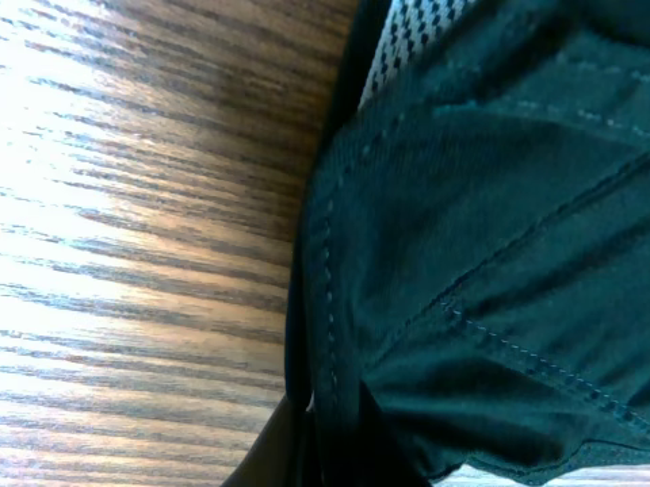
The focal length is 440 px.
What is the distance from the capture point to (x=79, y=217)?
6.4 cm

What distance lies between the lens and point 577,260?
93 mm

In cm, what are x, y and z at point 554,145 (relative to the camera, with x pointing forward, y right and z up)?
(7.6, 4.1, 1.7)

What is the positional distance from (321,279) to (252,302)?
1.5cm

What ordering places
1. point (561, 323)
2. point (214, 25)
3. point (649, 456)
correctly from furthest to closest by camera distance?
point (649, 456) > point (561, 323) > point (214, 25)

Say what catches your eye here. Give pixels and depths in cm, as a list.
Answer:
- pale inner waistband [406, 39]: 6.0 cm
- black shorts [522, 244]: 8.6 cm

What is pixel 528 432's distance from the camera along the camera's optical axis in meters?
0.129

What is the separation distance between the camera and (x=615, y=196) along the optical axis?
8.5cm

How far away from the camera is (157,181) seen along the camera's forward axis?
2.51 inches

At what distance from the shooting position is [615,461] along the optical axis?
0.147m

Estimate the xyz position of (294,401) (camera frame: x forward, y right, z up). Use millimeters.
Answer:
(81, -6, -29)

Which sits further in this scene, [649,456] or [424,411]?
[649,456]

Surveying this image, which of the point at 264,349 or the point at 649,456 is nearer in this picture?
the point at 264,349

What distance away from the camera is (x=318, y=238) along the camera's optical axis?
72mm

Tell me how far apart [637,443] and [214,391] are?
145 mm

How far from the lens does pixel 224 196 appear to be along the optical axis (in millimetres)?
67

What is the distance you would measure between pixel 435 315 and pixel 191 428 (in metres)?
0.059

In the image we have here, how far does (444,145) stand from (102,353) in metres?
0.071
